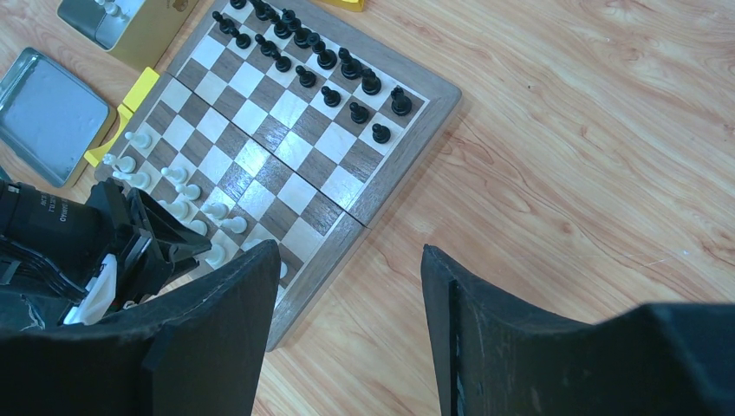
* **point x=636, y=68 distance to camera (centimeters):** 30.7
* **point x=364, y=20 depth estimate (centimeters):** 38.0
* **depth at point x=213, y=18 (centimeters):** 40.1
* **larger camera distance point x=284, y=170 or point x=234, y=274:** point x=284, y=170
